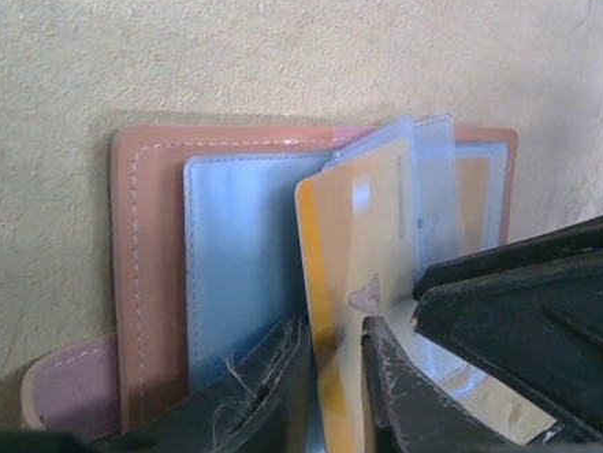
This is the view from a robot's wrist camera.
Question: What's the range from the camera to pixel (122,59), in millimetres?
Answer: 115

Question: Where along the depth axis is pixel (458,144), counting from the camera, in millimetres?
Answer: 199

Question: Give me the range from the camera to the thin gold plastic card at pixel (350,252). Measure in millimetres.
Answer: 156

Question: If I'm looking through this camera, how far away is pixel (188,367), in millimetres?
Answer: 134

Question: What's the distance to pixel (216,216) from the camera position, in millimetres?
Answer: 132

Question: How far back from the lens is pixel (379,34), in millimetres?
Answer: 165

Question: Find the real distance, not the image one, between pixel (379,34) and the thin gold plastic card at pixel (350,252). Measure in millimetres.
Answer: 62

